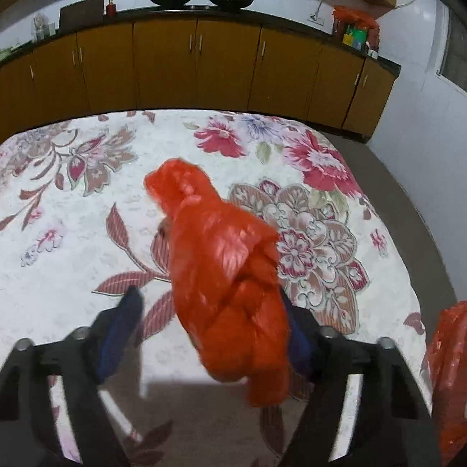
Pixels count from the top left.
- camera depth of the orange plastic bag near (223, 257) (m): 0.073
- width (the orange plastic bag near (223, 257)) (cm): 4.0
